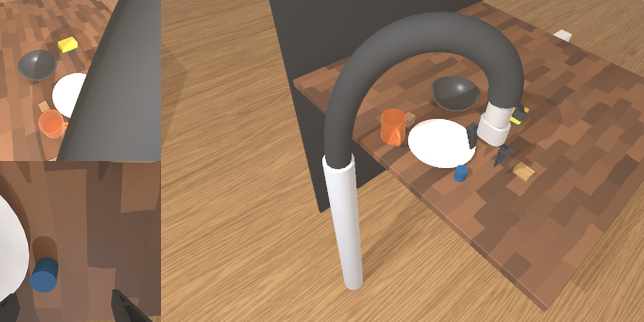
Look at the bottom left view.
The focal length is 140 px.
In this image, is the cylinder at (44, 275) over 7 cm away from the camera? yes
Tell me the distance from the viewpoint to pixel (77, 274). About 22.3 cm from the camera.
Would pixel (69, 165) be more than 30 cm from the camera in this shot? no
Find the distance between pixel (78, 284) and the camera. Estimated at 23.2 cm.
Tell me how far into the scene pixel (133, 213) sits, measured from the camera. I'd say 19.0 cm.
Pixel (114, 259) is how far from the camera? I'd say 21.7 cm.
